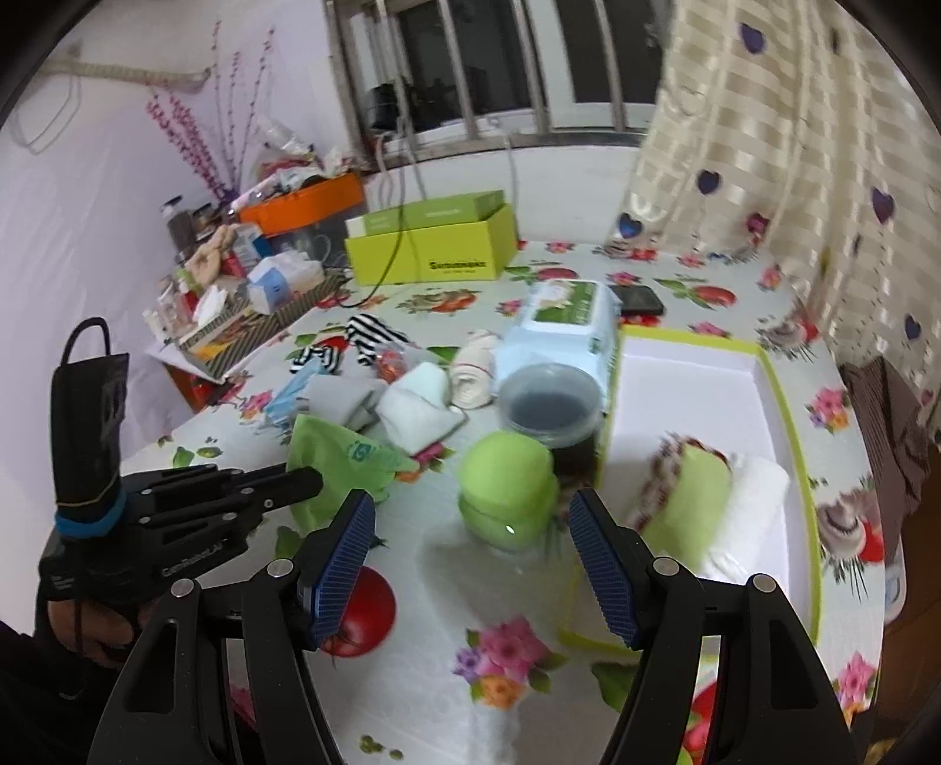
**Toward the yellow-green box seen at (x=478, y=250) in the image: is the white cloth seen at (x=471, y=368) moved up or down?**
up

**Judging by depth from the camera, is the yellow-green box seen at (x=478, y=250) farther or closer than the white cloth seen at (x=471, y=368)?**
farther

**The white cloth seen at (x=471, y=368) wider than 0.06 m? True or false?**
false

